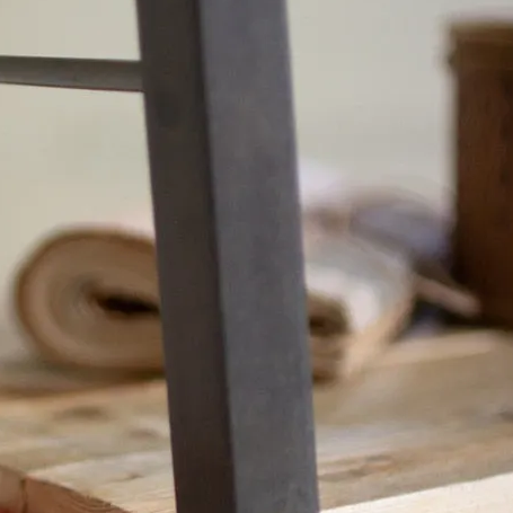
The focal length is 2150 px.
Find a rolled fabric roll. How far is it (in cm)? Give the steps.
Pixel: (122, 299)
Endpoints: (14, 299), (412, 299)
Span in pixels = 412 − 14 = 398 px
Real span ≈ 19.0 cm
Distance from the camera = focal length × real span / span in pixels = 2150 × 19.0 / 398 = 102.6 cm
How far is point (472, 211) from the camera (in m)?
1.10
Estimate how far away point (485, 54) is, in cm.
106.3
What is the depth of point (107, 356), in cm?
103.0
